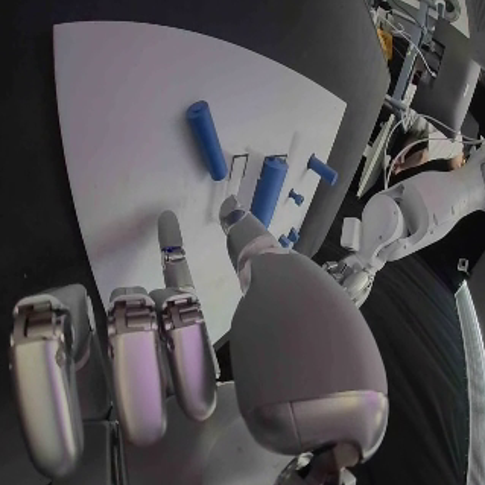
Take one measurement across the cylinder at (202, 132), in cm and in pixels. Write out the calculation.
True size ≈ 5.0 cm
Opposite edges: (194, 104), (218, 181)
Size in pixels = sqrt((218 - 194)^2 + (181 - 104)^2) = 81 px
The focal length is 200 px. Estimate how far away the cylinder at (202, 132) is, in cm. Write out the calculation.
Distance = focal length * true size / size in pixels = 200 * 5.0 / 81 = 12.3 cm
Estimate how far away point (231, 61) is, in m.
0.115
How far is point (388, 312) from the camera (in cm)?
120.7
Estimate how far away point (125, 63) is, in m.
0.076
